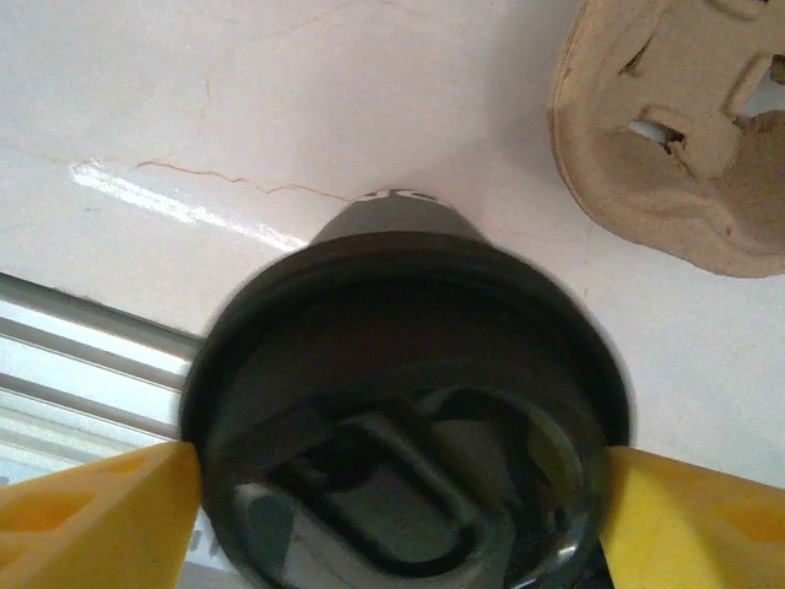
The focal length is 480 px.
A rangefinder aimed at the lidded black cup at (x=405, y=369) accidentally measured the metal rail at (x=74, y=356) instead. Is the resulting reading for the lidded black cup at (x=405, y=369) too high or too low?
too high

If you numbered the lidded black cup at (x=405, y=369) and the brown pulp carrier at (x=687, y=136) from right to left, which would get number 1: the brown pulp carrier at (x=687, y=136) or the lidded black cup at (x=405, y=369)?
the brown pulp carrier

Which of right or left would make the claim 'the metal rail at (x=74, y=356) isn't on the gripper's ___' the truth, judging by the camera view?
right

Relative to the lidded black cup at (x=405, y=369), does the metal rail at (x=74, y=356) belong to the foreground or the background of the shot?
the background

Of the metal rail at (x=74, y=356) or the brown pulp carrier at (x=687, y=136), which would a left-moving sweep hit last?
the metal rail

